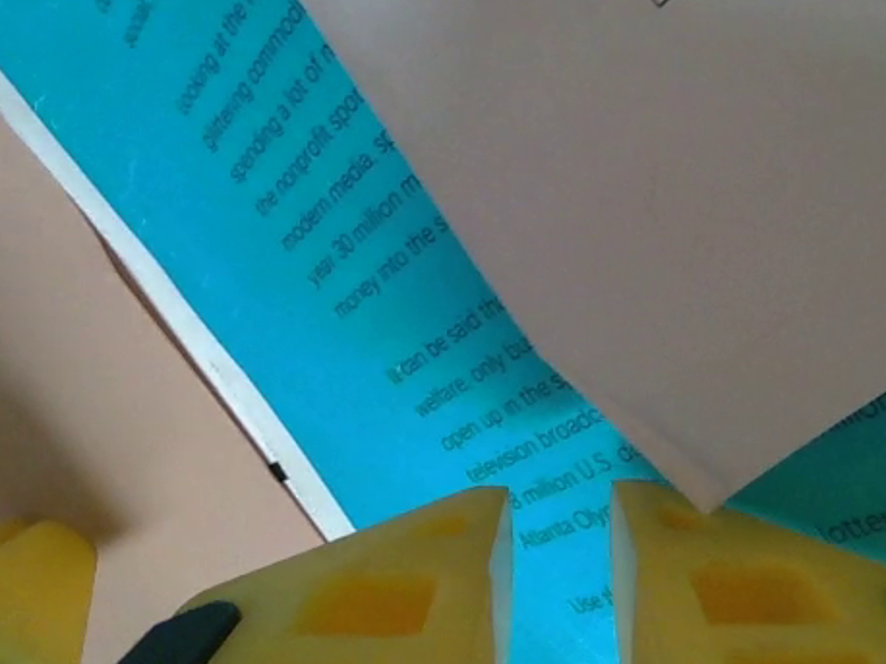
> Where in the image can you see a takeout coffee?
I don't see the takeout coffee anywhere in the frame.
